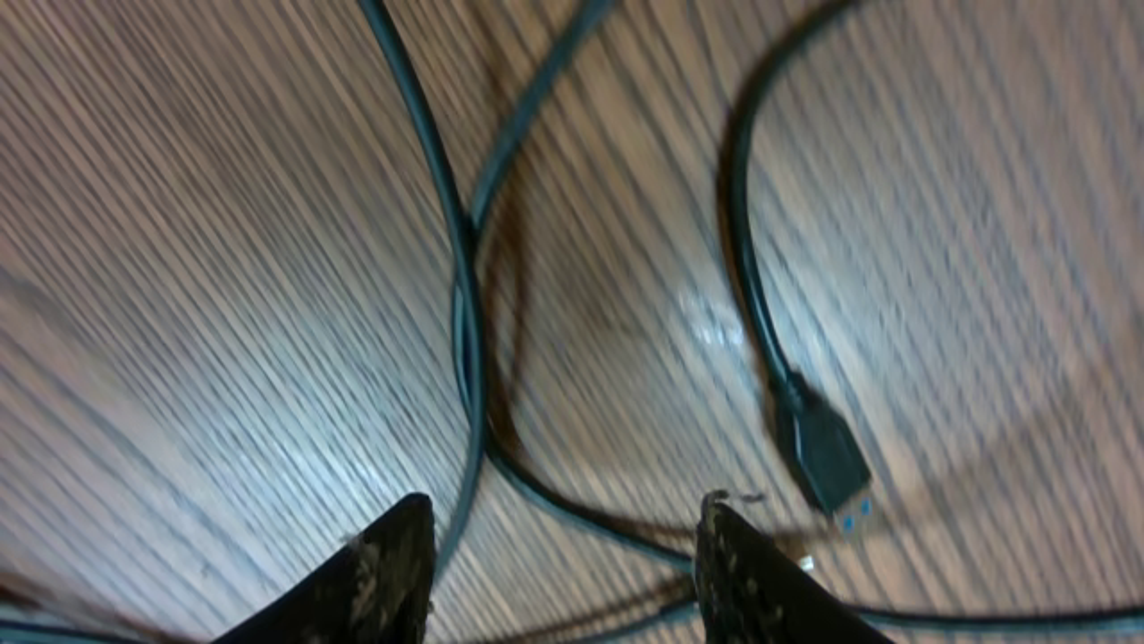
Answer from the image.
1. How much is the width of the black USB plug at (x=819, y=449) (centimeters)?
1.7 cm
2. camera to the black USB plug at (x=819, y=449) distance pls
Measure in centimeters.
14.1 cm
